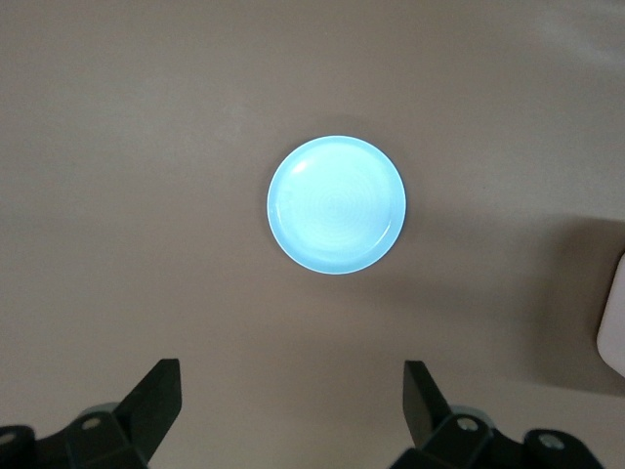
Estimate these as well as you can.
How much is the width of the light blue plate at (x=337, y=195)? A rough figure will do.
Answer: The estimated width of the light blue plate at (x=337, y=195) is 7 in.
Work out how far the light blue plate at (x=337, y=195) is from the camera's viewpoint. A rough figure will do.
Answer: The light blue plate at (x=337, y=195) is at a depth of 20 in.
